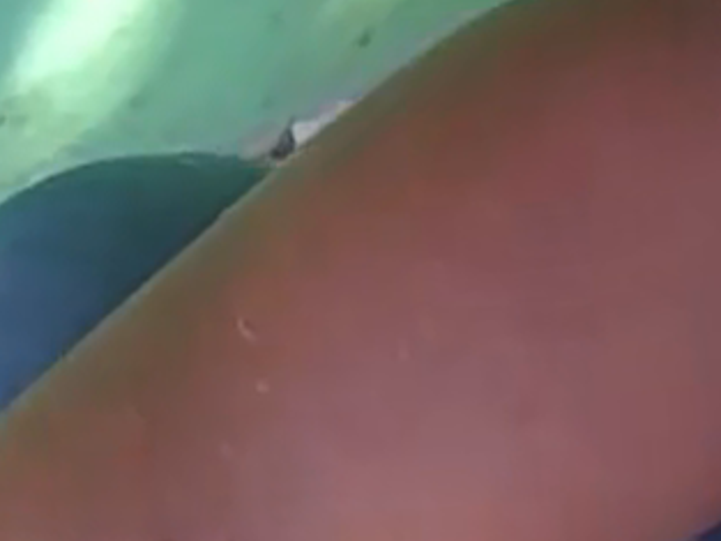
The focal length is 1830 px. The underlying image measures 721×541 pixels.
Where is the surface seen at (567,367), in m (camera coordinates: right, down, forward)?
(0.037, 0.017, 0.331)

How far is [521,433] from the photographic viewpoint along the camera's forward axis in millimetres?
335

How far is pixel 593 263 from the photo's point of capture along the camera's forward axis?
326mm

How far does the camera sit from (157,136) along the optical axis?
0.894 metres

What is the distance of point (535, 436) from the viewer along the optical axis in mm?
335

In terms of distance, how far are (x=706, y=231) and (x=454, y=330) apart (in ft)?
0.157

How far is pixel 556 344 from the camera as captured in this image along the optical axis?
12.96 inches

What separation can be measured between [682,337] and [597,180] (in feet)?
0.105

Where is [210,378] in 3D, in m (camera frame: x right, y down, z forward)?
(-0.027, 0.019, 0.333)

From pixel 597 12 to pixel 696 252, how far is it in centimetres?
5.3

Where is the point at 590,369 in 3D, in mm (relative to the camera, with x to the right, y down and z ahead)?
(41, 18, 331)

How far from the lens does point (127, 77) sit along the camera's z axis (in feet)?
2.759

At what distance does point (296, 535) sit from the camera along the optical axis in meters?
0.332

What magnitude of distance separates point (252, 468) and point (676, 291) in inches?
3.21

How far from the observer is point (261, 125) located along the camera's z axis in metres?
0.909

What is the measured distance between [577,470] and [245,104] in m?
0.580

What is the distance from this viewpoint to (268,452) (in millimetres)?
328
